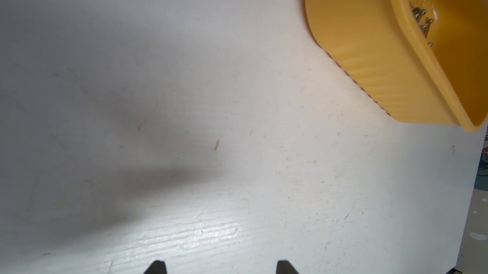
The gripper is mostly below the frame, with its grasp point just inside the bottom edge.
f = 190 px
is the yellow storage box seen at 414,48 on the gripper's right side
yes
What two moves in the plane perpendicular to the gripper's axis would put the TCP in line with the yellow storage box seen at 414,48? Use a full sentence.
Aligning the claw with the yellow storage box seen at 414,48 in the gripper's own frame takes 0.114 meters right and 0.094 meters up.
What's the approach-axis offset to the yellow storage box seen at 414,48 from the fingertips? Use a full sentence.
The remaining forward travel before the fingers are even with the yellow storage box seen at 414,48 is 0.067 meters.
